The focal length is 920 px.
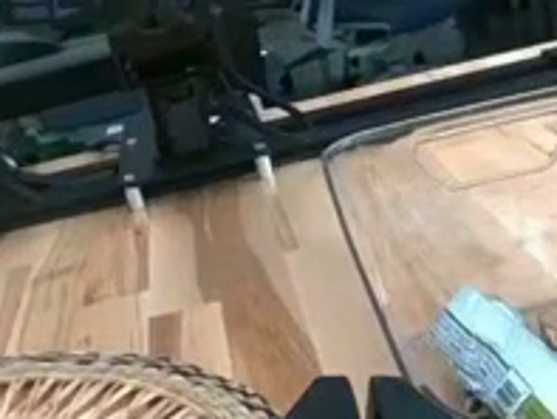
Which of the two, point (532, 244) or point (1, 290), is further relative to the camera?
point (1, 290)

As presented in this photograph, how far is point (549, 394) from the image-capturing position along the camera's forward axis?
1.061 feet

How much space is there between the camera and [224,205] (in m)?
0.701

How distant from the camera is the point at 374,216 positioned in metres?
0.616

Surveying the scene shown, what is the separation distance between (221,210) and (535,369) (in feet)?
1.239

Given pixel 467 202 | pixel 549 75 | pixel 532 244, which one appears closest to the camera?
pixel 532 244

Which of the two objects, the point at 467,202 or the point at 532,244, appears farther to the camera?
the point at 467,202

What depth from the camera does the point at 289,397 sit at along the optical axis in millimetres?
432

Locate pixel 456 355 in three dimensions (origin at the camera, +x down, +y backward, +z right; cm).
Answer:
(6.2, -38.6, 7.5)

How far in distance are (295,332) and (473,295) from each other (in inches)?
4.81

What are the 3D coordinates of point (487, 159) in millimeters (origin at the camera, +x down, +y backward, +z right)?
(-36, -676, 153)

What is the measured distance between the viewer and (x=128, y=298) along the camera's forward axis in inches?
22.62

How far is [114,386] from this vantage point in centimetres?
47.1

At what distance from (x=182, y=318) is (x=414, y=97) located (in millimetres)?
383

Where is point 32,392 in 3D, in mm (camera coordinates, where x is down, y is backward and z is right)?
(97, -483, -131)

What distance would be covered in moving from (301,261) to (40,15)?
0.222m

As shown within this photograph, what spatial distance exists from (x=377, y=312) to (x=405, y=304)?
0.060 feet

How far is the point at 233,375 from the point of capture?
1.520 feet

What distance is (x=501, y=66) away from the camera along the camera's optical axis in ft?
2.764

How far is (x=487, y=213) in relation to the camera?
0.584 metres

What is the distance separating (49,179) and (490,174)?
36.4 centimetres

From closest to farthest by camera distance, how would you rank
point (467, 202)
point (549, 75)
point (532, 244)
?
point (532, 244)
point (467, 202)
point (549, 75)
